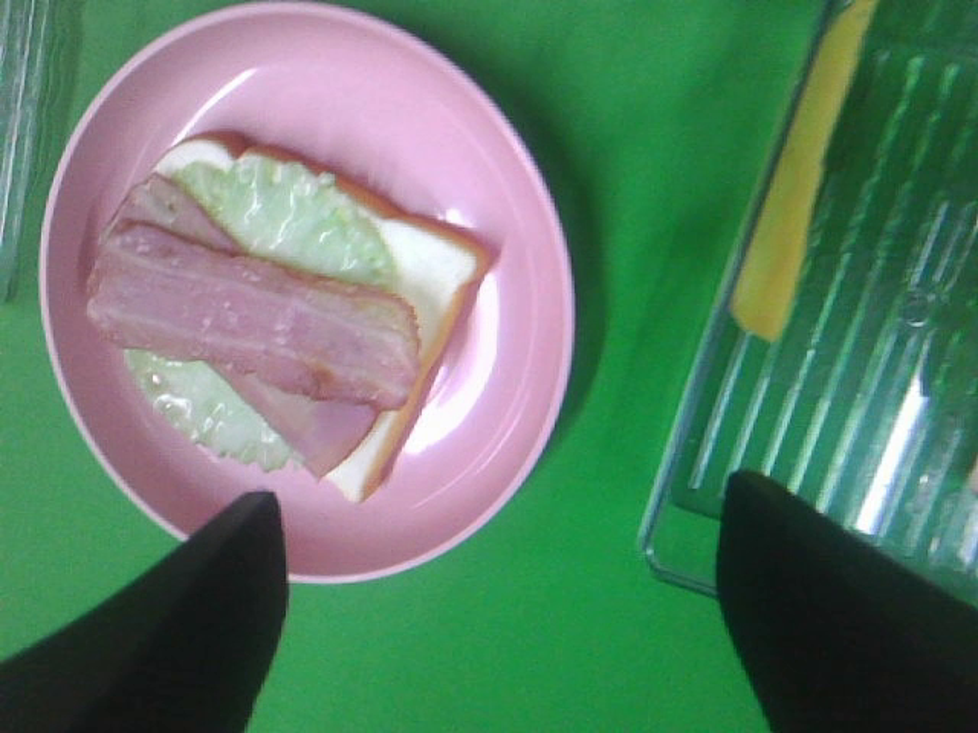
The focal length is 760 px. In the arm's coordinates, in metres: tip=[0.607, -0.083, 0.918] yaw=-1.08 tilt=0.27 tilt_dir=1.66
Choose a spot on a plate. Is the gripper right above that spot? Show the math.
Plate: pixel (327, 83)
Spot straight below the gripper: (593, 306)
Offset right in the picture ≈ -0.101 m
Offset up in the picture ≈ 0.079 m
Picture right, in the arm's axes = (cos(yaw), sin(yaw)) = (cos(-1.08), sin(-1.08)) = (0.471, -0.882)
Picture up, in the arm's axes = (-sin(yaw), cos(yaw)) = (0.882, 0.471)
Move = offset right × picture right + offset up × picture up = -0.101 × (0.471, -0.882) + 0.079 × (0.882, 0.471) = (0.022, 0.126) m
Target = tip + move = (0.607, -0.083) + (0.022, 0.126) = (0.629, 0.043) m
Length of the move = √(0.022² + 0.126²) = 0.128 m
Lined up (within 0.02 m)? 0.128 ≥ 0.02, so no
